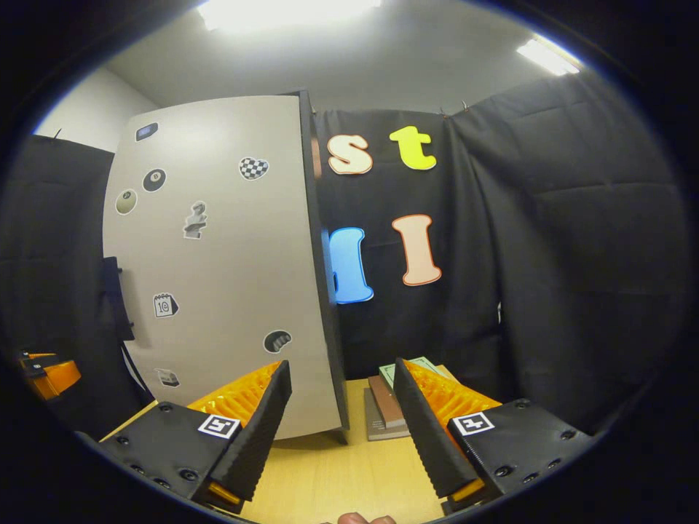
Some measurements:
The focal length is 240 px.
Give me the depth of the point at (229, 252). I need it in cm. ~31.8 cm.
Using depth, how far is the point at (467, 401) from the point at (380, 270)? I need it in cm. ~82.2 cm.
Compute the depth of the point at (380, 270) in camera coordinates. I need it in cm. ~89.9 cm.
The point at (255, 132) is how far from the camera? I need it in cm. ~32.6 cm.
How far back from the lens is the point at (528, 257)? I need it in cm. ~65.1 cm.
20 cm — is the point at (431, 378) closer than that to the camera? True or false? True.
